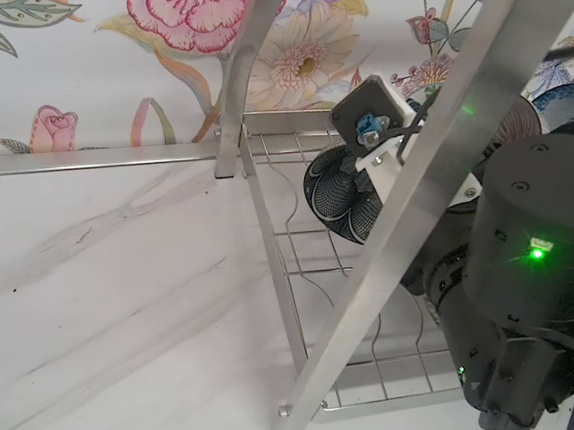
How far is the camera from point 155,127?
21.57 inches

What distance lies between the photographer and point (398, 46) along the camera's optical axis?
58.2 cm

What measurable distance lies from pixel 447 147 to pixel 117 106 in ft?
1.429

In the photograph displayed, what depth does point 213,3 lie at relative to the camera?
0.474 meters

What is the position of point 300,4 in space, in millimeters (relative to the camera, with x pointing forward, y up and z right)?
(506, 195, 10)

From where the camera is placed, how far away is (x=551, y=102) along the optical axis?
1.772ft

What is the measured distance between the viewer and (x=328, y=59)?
0.562 meters

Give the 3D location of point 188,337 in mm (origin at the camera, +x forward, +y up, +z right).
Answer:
(406, -100, -87)

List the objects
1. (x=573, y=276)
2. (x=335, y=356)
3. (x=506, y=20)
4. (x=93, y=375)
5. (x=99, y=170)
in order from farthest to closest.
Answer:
(x=99, y=170) → (x=93, y=375) → (x=335, y=356) → (x=573, y=276) → (x=506, y=20)

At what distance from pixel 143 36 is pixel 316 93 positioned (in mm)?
211

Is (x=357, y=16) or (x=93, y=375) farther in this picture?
(x=357, y=16)

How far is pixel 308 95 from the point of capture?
0.590 meters

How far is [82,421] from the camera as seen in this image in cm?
34.6

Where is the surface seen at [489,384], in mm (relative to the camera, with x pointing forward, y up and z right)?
(240, -78, 97)

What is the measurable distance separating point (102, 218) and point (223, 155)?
0.441ft

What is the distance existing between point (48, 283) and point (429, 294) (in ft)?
1.042

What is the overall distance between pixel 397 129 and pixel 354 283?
0.341 feet

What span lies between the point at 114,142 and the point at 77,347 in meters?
0.246

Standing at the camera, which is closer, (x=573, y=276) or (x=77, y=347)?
(x=573, y=276)

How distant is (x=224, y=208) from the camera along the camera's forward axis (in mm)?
499

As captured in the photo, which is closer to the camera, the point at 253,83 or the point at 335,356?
the point at 335,356

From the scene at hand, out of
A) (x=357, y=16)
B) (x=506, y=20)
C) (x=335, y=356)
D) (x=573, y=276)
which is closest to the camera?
(x=506, y=20)

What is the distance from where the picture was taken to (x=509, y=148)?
216 millimetres
